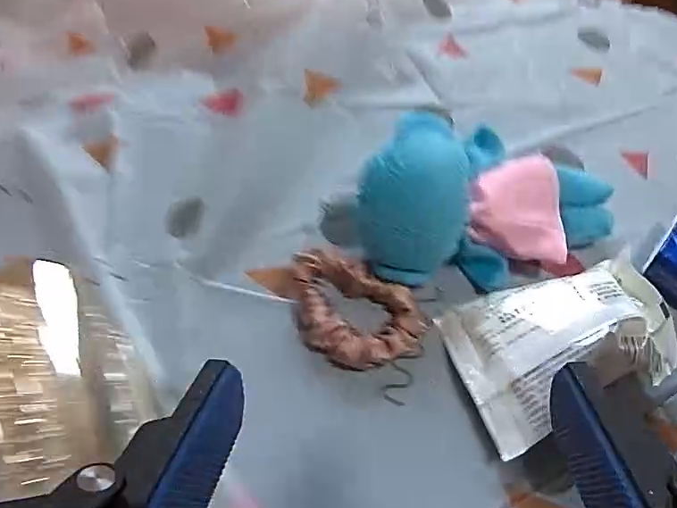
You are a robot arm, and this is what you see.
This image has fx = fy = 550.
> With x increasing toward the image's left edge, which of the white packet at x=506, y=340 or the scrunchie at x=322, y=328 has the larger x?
the scrunchie
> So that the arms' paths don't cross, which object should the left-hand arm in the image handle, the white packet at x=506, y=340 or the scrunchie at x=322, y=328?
the scrunchie
